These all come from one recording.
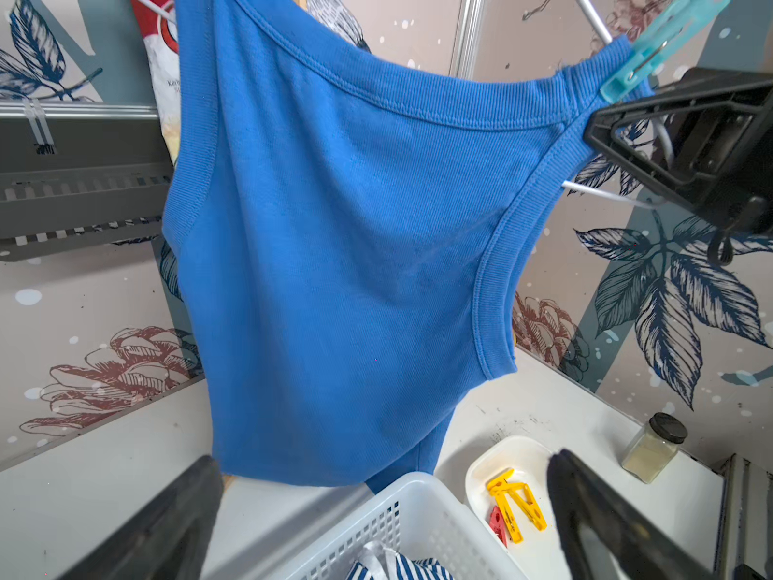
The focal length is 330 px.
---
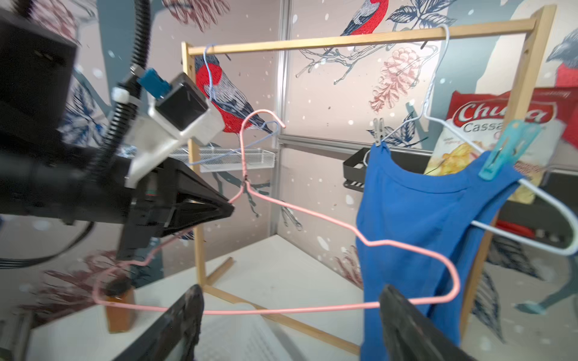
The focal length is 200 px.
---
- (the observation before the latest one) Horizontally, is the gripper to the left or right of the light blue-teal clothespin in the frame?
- Left
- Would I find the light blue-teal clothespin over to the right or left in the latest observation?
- Right
